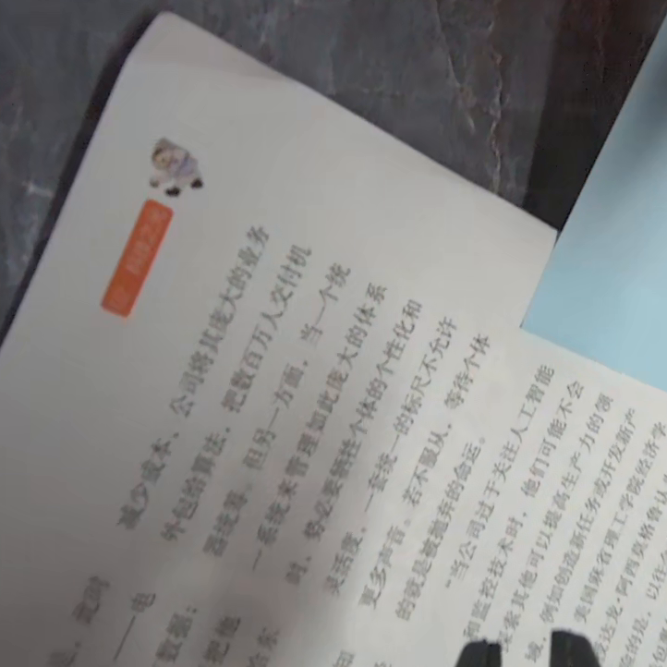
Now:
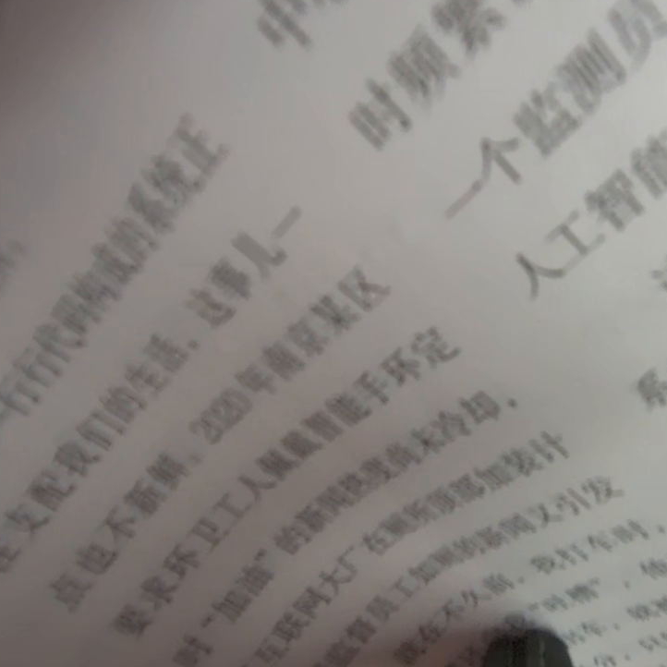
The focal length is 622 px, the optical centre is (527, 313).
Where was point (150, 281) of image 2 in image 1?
out of view
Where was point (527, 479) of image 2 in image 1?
out of view
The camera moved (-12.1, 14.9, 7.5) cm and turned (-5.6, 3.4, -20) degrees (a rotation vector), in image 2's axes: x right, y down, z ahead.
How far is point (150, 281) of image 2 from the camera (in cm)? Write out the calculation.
Same point in image 1: out of view, so can't triangulate
Estimated depth ≈ 6.4 cm
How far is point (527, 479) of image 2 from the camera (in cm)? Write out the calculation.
Same point in image 1: out of view, so can't triangulate
Estimated depth ≈ 8.2 cm
